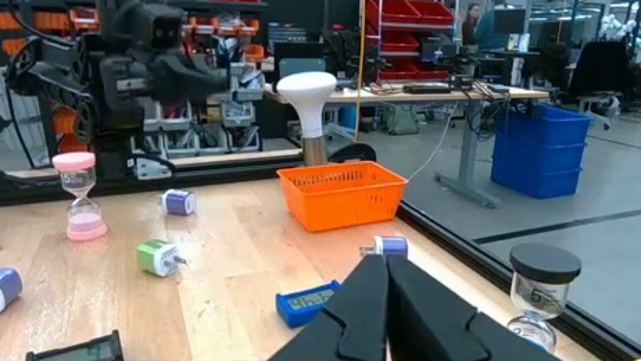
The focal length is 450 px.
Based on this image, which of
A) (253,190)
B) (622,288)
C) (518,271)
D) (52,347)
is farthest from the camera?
(622,288)

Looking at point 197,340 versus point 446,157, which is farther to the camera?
point 446,157

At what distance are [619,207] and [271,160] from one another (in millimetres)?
2996

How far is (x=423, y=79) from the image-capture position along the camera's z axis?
3.169 m

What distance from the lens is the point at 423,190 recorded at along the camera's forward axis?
10.607ft

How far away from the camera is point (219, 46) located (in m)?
2.290

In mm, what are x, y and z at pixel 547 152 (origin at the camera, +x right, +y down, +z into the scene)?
(1502, -188, 2934)

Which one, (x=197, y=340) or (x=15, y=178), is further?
(x=15, y=178)

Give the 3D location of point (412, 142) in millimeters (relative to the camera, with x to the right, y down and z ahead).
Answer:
(908, -371, 4426)

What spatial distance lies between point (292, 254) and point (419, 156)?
11.821ft

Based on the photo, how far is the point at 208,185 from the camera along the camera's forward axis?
2.460ft

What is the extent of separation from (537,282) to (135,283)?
366 millimetres

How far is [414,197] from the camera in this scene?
3.103 metres

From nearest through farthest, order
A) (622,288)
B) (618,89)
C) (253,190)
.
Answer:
(253,190) < (622,288) < (618,89)

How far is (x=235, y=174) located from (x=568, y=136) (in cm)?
285.1

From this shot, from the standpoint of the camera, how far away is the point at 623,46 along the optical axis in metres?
4.390

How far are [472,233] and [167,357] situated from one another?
2412 millimetres

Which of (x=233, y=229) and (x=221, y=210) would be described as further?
(x=221, y=210)

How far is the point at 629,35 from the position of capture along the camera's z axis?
4462 millimetres

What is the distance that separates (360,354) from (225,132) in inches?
95.32

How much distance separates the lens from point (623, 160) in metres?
4.009

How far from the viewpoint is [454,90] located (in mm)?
2688

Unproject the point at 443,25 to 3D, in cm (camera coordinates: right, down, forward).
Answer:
(99.1, -124.3, 364.6)
